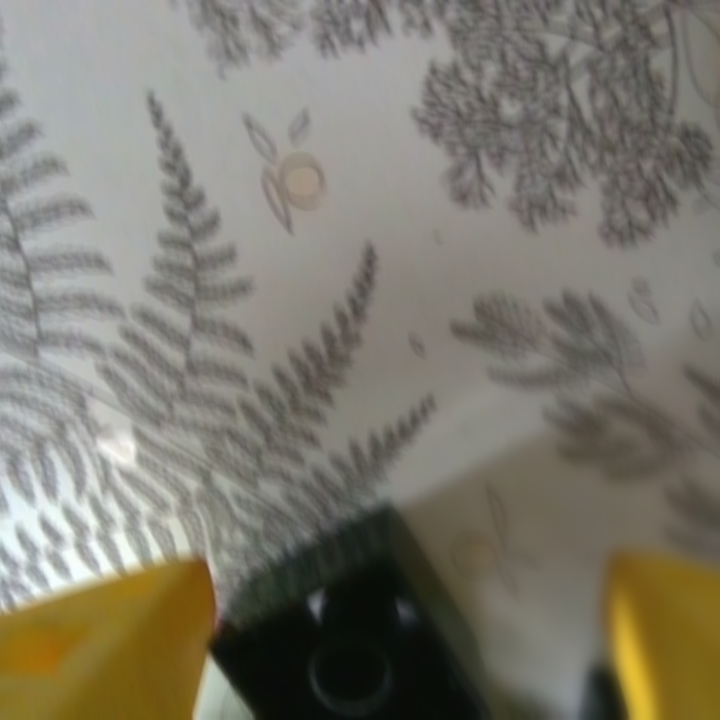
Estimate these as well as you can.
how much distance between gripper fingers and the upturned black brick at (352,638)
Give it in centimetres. 1.2
